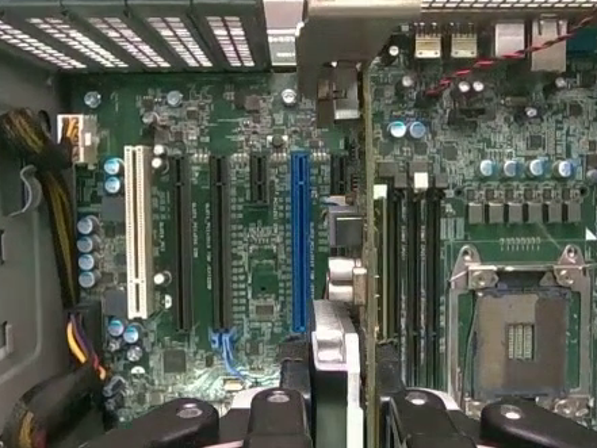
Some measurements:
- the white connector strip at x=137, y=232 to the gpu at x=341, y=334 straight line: 16.0cm
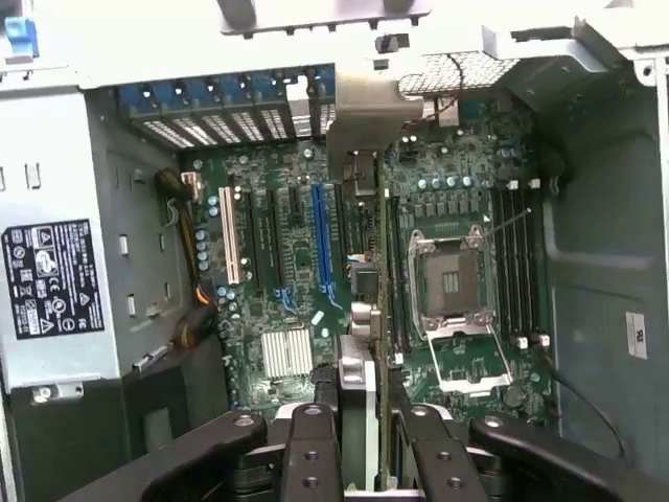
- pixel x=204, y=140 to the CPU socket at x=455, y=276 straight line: 25.4cm
